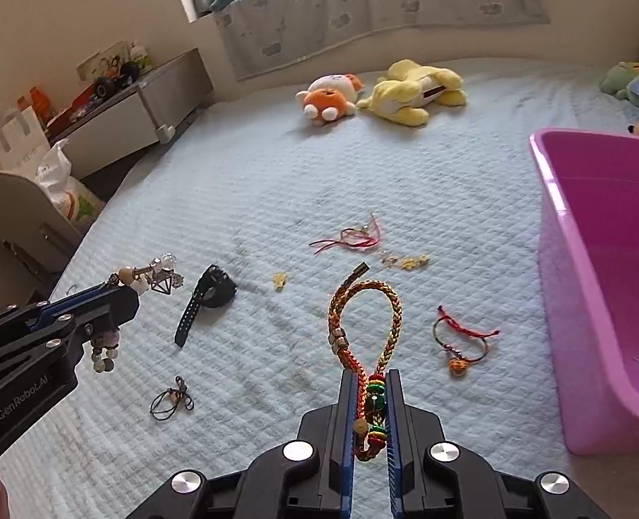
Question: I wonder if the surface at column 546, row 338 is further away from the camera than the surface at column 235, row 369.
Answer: no

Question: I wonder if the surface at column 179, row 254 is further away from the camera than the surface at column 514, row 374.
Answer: yes

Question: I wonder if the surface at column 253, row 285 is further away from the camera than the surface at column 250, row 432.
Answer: yes

